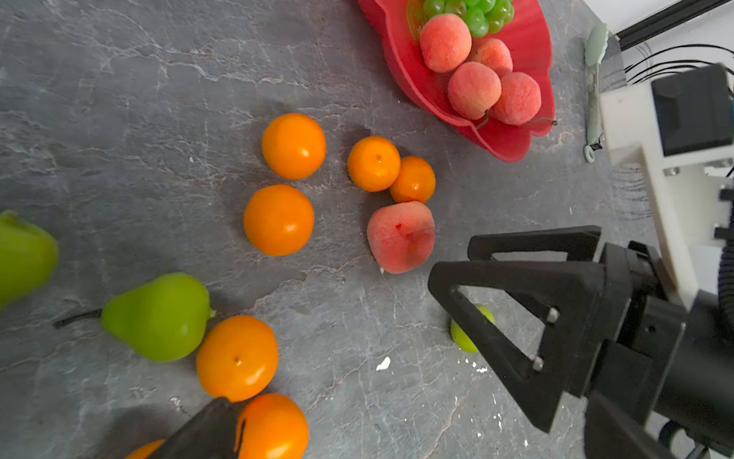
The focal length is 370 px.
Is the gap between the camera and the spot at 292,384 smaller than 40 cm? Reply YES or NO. YES
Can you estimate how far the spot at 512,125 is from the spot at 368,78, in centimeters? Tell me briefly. From the spot at 368,78 to the spot at 512,125 it is 13.2 cm.
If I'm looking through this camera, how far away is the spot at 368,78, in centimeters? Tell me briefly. The camera sees the spot at 368,78 at a depth of 26.5 cm.
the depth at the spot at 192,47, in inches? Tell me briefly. Measured from the camera, the spot at 192,47 is 7.7 in away.
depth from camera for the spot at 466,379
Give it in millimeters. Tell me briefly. The camera sees the spot at 466,379 at a depth of 280 mm.
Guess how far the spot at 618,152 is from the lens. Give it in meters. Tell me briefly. Measured from the camera, the spot at 618,152 is 0.148 m away.
